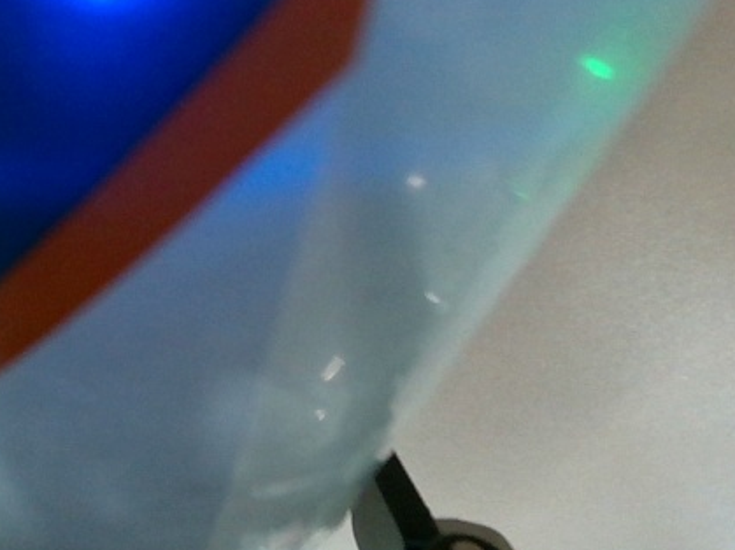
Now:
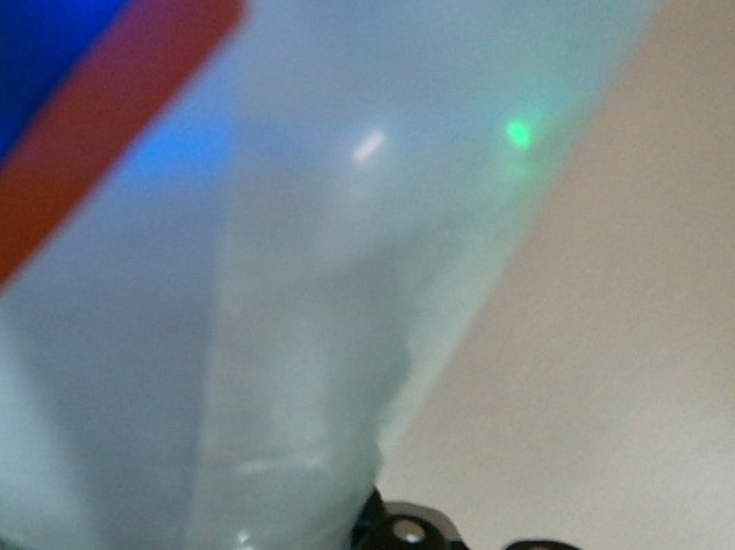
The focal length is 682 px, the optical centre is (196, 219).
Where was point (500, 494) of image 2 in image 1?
[547, 415]
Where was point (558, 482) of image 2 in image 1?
[627, 396]
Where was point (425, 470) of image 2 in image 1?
[449, 395]
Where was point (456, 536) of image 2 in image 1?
on the gripper
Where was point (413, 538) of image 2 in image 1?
on the gripper
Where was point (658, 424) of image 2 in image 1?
out of view
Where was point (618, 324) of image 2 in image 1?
out of view
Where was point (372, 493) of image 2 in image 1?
on the gripper
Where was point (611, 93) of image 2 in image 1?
out of view
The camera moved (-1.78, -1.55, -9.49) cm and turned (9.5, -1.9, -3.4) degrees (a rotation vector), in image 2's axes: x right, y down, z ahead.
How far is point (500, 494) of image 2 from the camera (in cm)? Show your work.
In image 1: (547, 415)
Lens distortion: small
Without the rotation = (547, 415) rotated by (-9.5, 1.9, 3.4) degrees = (585, 574)
Parallax in x = 585 - 500 = 85 px
Pixels from centre = 585 - 196 = 389 px
Depth = (focal length * move right - pixels from centre * move ahead) / parallax = (682 * (-1.78) - 389 * (-9.49)) / 85 = (-1213.96 - (-3691.61)) / 85 = 2477.65 / 85 = 29.1 cm
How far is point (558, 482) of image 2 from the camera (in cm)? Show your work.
In image 1: (627, 396)
Lens distortion: small
Without the rotation = (627, 396) rotated by (-9.5, 1.9, 3.4) degrees = (673, 558)
Parallax in x = 673 - 558 = 115 px
Pixels from centre = 673 - 196 = 477 px
Depth = (focal length * move right - pixels from centre * move ahead) / parallax = (682 * (-1.78) - 477 * (-9.49)) / 115 = (-1213.96 - (-4526.73)) / 115 = 3312.77 / 115 = 28.8 cm
